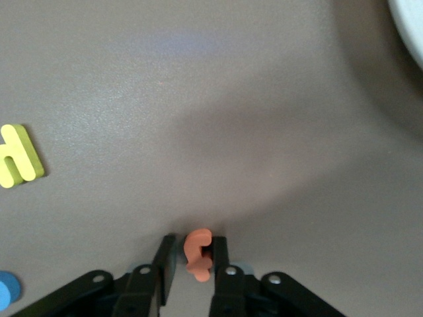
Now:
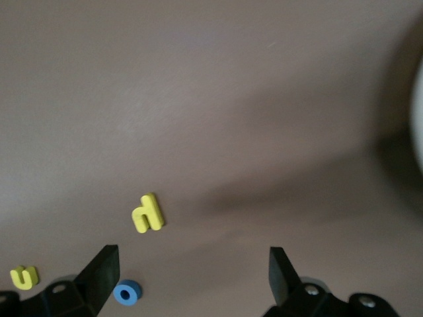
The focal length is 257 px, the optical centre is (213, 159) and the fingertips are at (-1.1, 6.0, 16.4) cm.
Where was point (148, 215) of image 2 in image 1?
[16, 157]
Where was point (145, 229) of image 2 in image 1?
[12, 181]
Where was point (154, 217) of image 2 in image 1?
[26, 160]
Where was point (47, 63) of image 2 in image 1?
out of view
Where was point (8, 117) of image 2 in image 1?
out of view
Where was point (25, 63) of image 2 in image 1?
out of view
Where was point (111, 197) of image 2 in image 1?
out of view
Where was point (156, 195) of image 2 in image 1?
[29, 127]
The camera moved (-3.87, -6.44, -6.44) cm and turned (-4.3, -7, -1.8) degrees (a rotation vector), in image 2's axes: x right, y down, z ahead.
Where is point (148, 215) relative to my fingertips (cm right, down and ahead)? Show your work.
In image 1: (16, 157)
Lens distortion: small
Without the rotation = (16, 157) rotated by (4.3, 7, 1.8) degrees = (62, 133)
Shift in x = 62 - 148 = -86 px
Pixels from centre = 62 - 213 = -151 px
Depth = (focal length * move right - pixels from centre * move ahead) / shift = (257 * (-3.87) - (-151) * (-6.44)) / (-86) = (-994.59 - 972.44) / (-86) = -1967.03 / (-86) = 22.9 cm
Right of the camera = (x - centre x) * depth / focal length = (148 - 213) * 22.9 / 257 = -5.8 cm
Down from the camera = (y - centre y) * depth / focal length = (215 - 159) * 22.9 / 257 = 5.0 cm
Offset = (right, down, depth) - fingertips = (-5.8, 5.0, 22.9) - (-1.1, 6.0, 16.4) = (-4.7, -1.0, 6.5) cm
Is that point where the fingertips would close? no
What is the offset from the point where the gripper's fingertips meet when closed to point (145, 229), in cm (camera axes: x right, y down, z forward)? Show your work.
In image 1: (12, 181)
Lens distortion: small
Without the rotation = (12, 181) rotated by (4.3, 7, 1.8) degrees = (59, 155)
Shift in x = 59 - 145 = -86 px
Pixels from centre = 59 - 213 = -154 px
Depth = (focal length * move right - pixels from centre * move ahead) / shift = (257 * (-3.87) - (-154) * (-6.44)) / (-86) = (-994.59 - 991.76) / (-86) = -1986.35 / (-86) = 23.1 cm
Right of the camera = (x - centre x) * depth / focal length = (145 - 213) * 23.1 / 257 = -6.1 cm
Down from the camera = (y - centre y) * depth / focal length = (229 - 159) * 23.1 / 257 = 6.3 cm
Offset = (right, down, depth) - fingertips = (-6.1, 6.3, 23.1) - (-1.1, 6.0, 16.4) = (-5.0, 0.3, 6.7) cm
Is that point where the fingertips would close? no
